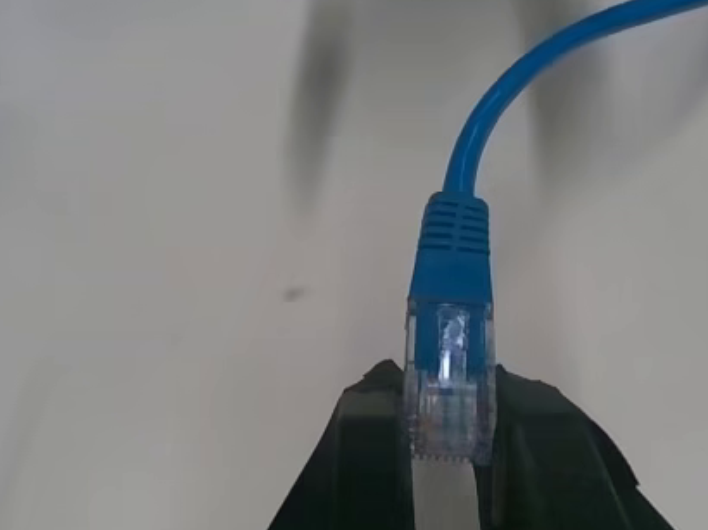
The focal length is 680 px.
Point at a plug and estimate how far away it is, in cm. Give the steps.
Pixel: (449, 308)
Opposite edges: (406, 328), (493, 328)
Apparent size = 493 - 406 = 87 px
Actual size ≈ 1.1 cm
Depth = focal length * actual size / apparent size = 680 * 1.1 / 87 = 8.6 cm
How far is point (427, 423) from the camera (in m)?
0.083
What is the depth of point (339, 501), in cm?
6.9
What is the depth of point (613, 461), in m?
0.073
